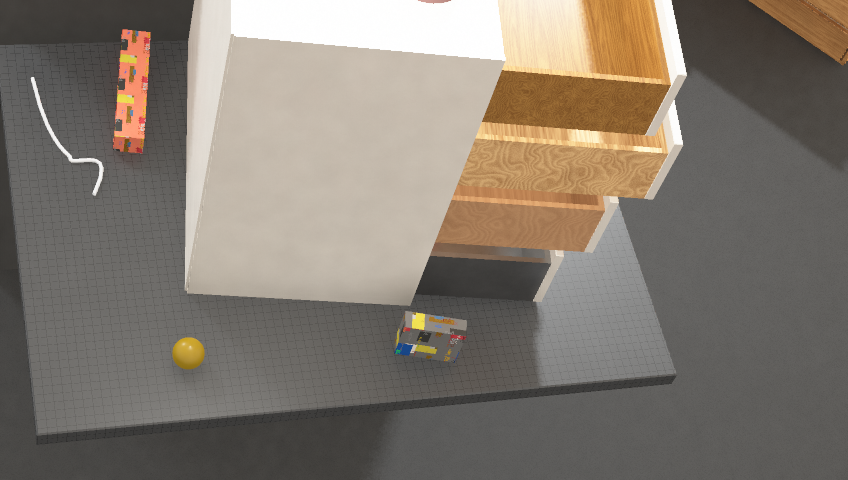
Tell me the distance from the camera to the box located at <430, 336>.
A: 2.3 metres
B: 4.2 metres
A
Is the separation between point <642, 156> and the camera under 3 metres?
A: Yes
B: No
A
How much distance separates the camera from the ball located at <188, 353>?
A: 1.4 metres
B: 2.2 metres
B
What's the z-distance of point <713, 60> from the camera?
A: 3.8 metres
B: 8.3 metres
A
Give me the depth of point <689, 122>.
A: 15.9 metres
B: 6.0 metres
C: 3.7 metres
D: 9.8 metres
C
